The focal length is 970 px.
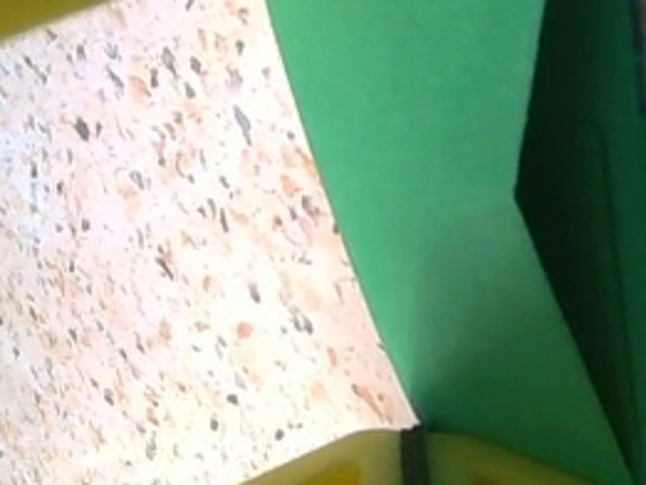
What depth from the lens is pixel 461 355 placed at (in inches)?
3.41

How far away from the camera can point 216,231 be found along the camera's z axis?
119 mm

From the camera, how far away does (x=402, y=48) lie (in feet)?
0.26

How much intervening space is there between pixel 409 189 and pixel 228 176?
34 mm

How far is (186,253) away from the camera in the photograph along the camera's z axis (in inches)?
4.97

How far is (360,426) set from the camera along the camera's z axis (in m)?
0.11

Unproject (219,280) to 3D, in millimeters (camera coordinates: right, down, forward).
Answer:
(-13, 4, 122)

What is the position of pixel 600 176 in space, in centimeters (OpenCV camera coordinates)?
(2.0, -0.5, 6.9)

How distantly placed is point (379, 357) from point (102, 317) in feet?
0.22

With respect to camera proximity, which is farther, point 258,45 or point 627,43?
point 258,45

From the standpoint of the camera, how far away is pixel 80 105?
13.8 centimetres

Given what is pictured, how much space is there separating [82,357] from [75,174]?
36 millimetres

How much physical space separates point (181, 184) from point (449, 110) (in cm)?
5.3

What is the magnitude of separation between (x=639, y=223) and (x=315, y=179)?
0.04 meters

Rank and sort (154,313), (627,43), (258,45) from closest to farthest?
(627,43)
(258,45)
(154,313)

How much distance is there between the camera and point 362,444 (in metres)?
0.09

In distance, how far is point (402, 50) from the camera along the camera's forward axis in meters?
0.08

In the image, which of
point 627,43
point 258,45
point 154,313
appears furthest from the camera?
point 154,313

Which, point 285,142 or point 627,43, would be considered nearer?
point 627,43

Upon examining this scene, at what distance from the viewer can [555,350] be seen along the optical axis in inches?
3.04

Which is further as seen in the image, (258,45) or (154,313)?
(154,313)

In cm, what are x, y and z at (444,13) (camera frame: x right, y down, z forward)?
(0.9, -1.8, 7.3)
